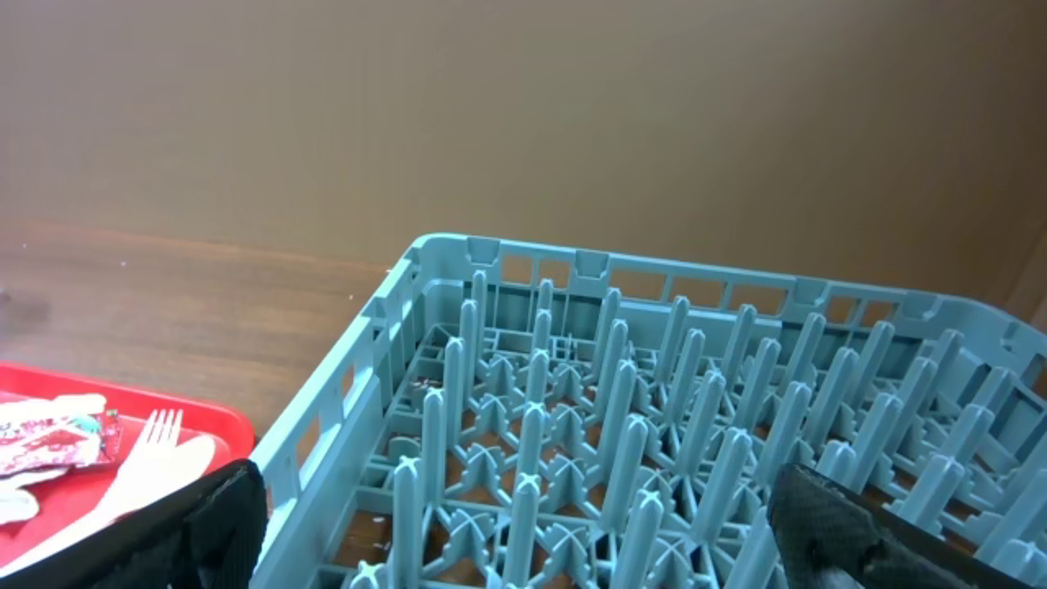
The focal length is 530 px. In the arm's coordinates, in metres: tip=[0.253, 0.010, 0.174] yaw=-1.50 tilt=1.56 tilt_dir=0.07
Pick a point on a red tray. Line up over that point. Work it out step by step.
Red tray: pixel (71, 493)
Where the gripper would land: below the image
Offset right in the image ≈ -0.240 m
Offset up in the image ≈ 0.150 m
Image right, in the arm's axes = (cos(yaw), sin(yaw)) = (cos(-1.50), sin(-1.50)) = (0.071, -0.997)
Image up, in the arm's axes = (-sin(yaw), cos(yaw)) = (0.997, 0.071)
Move = offset right × image right + offset up × image up = -0.240 × (0.071, -0.997) + 0.150 × (0.997, 0.071) = (0.133, 0.250) m
New position = tip + move = (0.253, 0.010) + (0.133, 0.250) = (0.386, 0.260) m
Length of the move = √(0.133² + 0.250²) = 0.283 m
Already lined up (within 0.02 m)? 0.283 ≥ 0.02, so no
